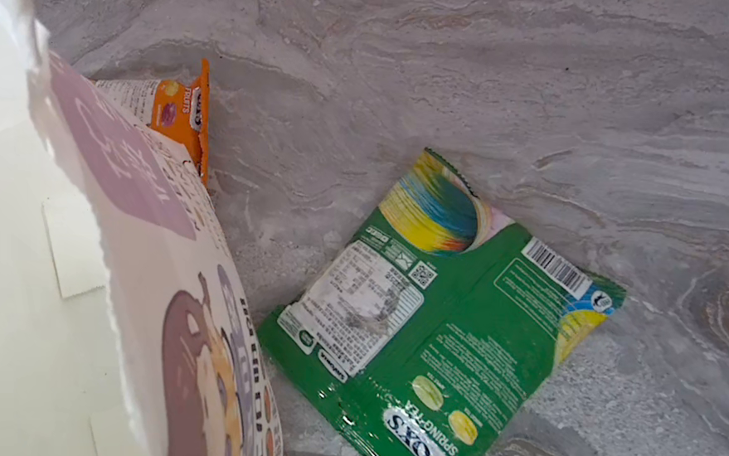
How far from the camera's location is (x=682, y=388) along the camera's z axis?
0.39m

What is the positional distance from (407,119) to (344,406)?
0.20m

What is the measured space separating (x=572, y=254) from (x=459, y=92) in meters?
0.13

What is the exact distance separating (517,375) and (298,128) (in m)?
0.21

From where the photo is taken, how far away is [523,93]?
450 millimetres

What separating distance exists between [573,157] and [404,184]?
0.11 meters

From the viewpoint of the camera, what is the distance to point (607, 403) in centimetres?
38.5

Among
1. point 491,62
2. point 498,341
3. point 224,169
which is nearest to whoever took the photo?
point 498,341

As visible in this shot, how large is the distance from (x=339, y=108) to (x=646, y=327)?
8.84 inches

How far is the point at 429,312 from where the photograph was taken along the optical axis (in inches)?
14.60

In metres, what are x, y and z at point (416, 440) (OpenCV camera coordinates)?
(0.024, 0.113, 0.355)

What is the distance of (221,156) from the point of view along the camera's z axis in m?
0.43

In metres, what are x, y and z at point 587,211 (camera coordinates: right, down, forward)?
(0.130, -0.012, 0.422)

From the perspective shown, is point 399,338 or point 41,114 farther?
point 399,338

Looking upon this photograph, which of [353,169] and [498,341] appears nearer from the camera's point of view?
[498,341]

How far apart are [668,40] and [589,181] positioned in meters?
0.11

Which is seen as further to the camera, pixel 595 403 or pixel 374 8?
pixel 374 8

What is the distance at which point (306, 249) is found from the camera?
40.6 cm

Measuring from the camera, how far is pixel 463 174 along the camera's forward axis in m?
0.43

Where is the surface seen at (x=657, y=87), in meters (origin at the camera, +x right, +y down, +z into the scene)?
(0.180, -0.089, 0.453)

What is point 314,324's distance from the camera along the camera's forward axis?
371 mm

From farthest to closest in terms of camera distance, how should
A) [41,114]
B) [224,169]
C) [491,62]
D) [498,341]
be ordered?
[491,62]
[224,169]
[498,341]
[41,114]

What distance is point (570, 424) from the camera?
0.38 metres
